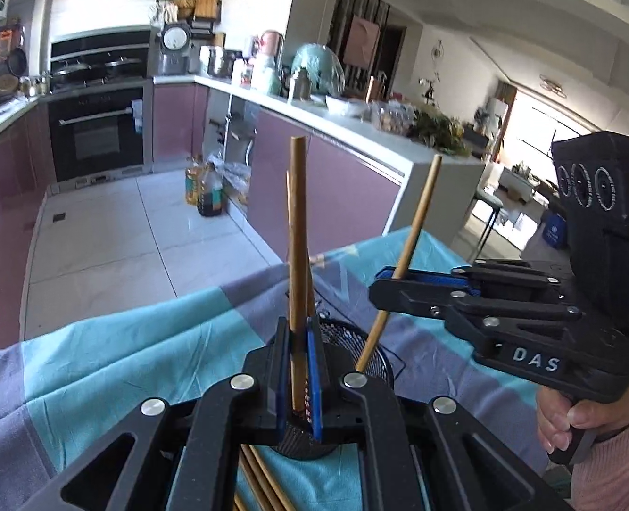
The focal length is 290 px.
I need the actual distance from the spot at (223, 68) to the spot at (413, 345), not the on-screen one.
2.02 metres
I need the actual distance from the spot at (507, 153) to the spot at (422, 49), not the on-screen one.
2.63 metres
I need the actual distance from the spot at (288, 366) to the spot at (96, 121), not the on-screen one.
2.29 metres
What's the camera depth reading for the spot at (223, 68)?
Approximately 1.60 metres.
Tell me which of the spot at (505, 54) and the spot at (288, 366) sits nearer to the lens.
The spot at (288, 366) is nearer.
